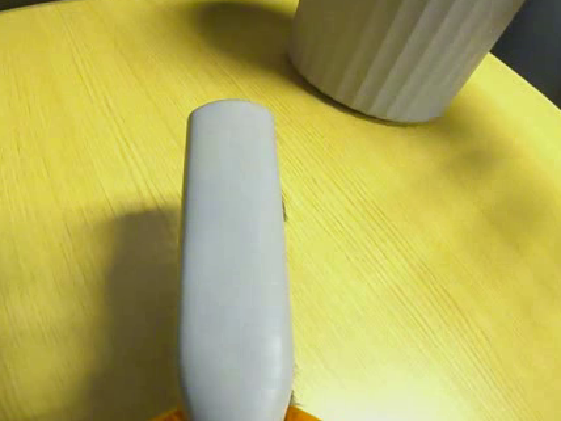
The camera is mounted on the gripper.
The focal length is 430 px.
From the viewpoint of this shot, is the spot at pixel <47, 41> under 16 centimeters away? Yes or no? Answer: No.
Which sits in front relative to the camera, the spot at pixel <450, 45> or the spot at pixel <560, 245>? Answer: spot at pixel <450, 45>
I'm checking: the spot at pixel <507, 87> further than 100 centimeters from the camera? Yes or no? Answer: No.
What's the 3D distance the spot at pixel <105, 353> to the spot at pixel <47, 41>? Give it in cm. Answer: 31.2
So how far away from us is the spot at pixel <418, 41> in this picture? Give it in cm. Answer: 28.1
What's the depth to the spot at pixel <105, 353>? Give it in cm. Answer: 18.4
